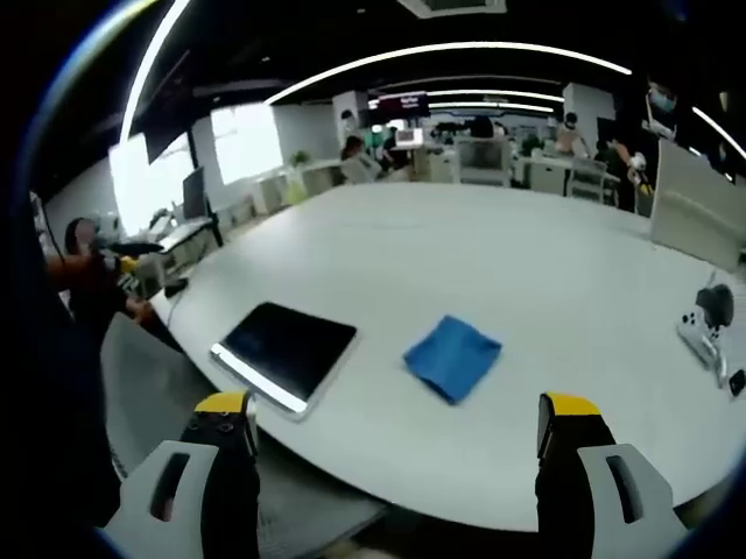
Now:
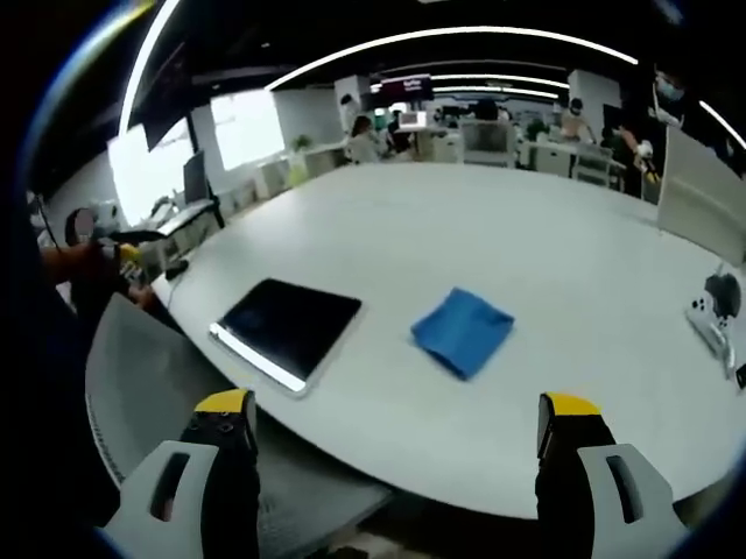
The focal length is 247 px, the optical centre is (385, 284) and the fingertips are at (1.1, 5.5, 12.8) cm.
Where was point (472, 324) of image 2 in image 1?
[462, 351]
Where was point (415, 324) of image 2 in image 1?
[407, 351]
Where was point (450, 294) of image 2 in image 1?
[441, 321]
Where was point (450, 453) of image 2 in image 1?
[442, 473]
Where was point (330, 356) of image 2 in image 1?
[327, 381]
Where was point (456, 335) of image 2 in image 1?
[447, 363]
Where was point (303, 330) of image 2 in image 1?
[301, 354]
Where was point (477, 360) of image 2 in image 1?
[467, 386]
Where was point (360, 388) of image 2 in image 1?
[356, 412]
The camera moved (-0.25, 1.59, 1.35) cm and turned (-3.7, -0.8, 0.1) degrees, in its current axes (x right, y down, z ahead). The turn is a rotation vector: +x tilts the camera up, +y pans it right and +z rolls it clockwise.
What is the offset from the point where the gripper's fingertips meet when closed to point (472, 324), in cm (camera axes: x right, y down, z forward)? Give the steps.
Same point in image 1: (462, 351)
Lens distortion: too large to triangulate
Depth ≈ 26.6 cm
Right of the camera ≈ 9.9 cm
Down from the camera ≈ 4.6 cm
Offset = (right, down, depth) - fingertips = (9.9, 4.6, 26.6) - (1.1, 5.5, 12.8) = (8.8, -0.9, 13.8) cm
If I closed now, would that point be between the fingertips? no
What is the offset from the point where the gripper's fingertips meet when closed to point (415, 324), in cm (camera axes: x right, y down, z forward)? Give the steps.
Same point in image 1: (407, 351)
Lens distortion: too large to triangulate
Depth ≈ 27.8 cm
Right of the camera = (x - centre x) * depth / focal length = (415 - 385) * 27.8 / 247 = 3.4 cm
Down from the camera = (y - centre y) * depth / focal length = (324 - 284) * 27.8 / 247 = 4.5 cm
Offset = (right, down, depth) - fingertips = (3.4, 4.5, 27.8) - (1.1, 5.5, 12.8) = (2.3, -1.0, 15.0) cm
If I closed now, would that point be between the fingertips? no
